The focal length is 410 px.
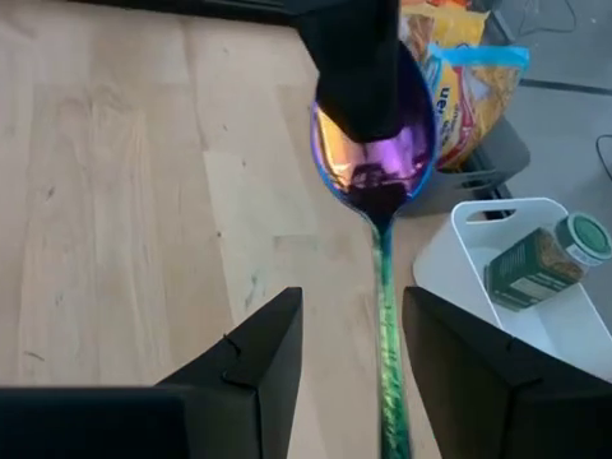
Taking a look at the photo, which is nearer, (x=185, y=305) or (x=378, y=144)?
(x=378, y=144)

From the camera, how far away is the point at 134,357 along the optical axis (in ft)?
0.937

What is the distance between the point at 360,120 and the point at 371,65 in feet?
0.047

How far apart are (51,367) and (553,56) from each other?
11.126 feet

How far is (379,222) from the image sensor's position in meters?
0.110

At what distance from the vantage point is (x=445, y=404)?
0.080m

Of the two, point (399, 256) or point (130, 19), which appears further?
point (130, 19)

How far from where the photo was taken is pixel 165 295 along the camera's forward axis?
31.4 centimetres

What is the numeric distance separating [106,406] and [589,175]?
2626 mm

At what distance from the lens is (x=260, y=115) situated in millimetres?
444

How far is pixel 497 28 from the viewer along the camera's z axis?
2.741 meters

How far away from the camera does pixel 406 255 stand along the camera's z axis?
0.401 meters

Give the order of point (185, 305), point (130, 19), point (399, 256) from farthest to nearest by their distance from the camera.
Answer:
point (130, 19)
point (399, 256)
point (185, 305)

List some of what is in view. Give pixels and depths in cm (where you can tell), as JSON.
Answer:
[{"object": "iridescent purple spoon", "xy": [372, 161], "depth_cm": 11.2}, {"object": "handle", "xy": [384, 344]}]

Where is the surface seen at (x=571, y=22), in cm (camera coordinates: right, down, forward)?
(209.5, -163.2, 321.1)

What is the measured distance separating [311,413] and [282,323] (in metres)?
0.247

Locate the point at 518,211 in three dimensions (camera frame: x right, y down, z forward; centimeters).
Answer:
(19.8, -1.7, 38.2)

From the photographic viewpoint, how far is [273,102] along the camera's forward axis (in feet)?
1.513
